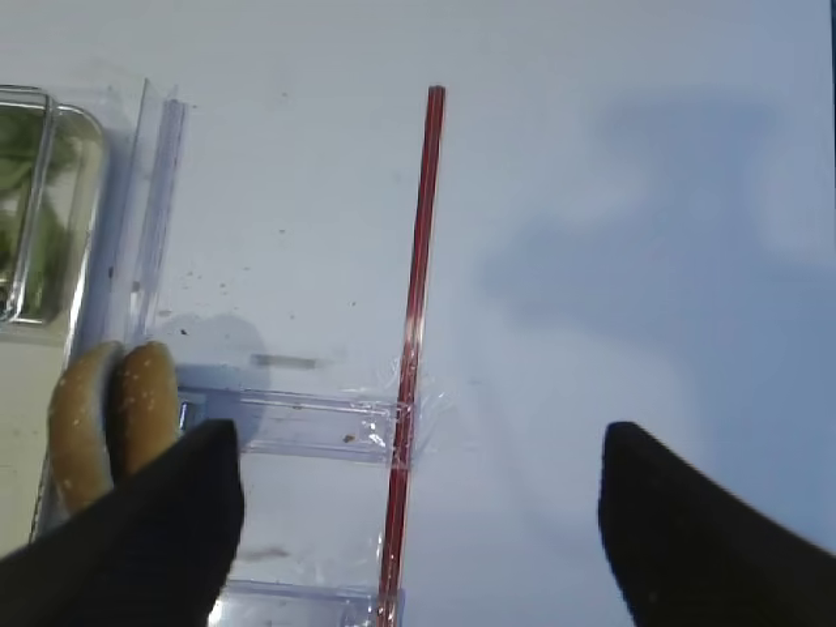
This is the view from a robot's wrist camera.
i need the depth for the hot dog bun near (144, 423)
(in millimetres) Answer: 301
